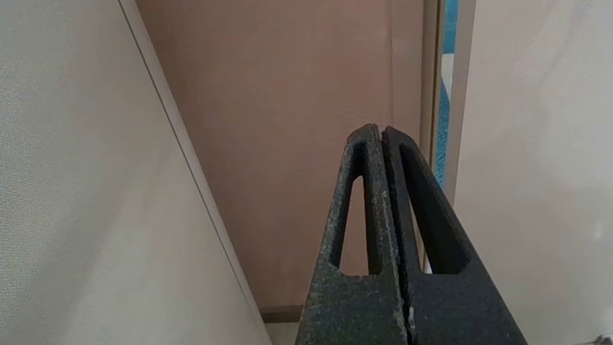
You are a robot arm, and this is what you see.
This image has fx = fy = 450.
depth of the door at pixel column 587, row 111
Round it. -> The camera is 0.44 m from the door at pixel column 587, row 111.
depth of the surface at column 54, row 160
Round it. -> The camera is 0.33 m from the surface at column 54, row 160.
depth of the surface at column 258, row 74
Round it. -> The camera is 0.58 m from the surface at column 258, row 74.
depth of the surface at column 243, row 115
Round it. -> The camera is 0.63 m from the surface at column 243, row 115.
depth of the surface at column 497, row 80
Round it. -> The camera is 0.42 m from the surface at column 497, row 80.
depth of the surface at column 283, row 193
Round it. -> The camera is 0.73 m from the surface at column 283, row 193.
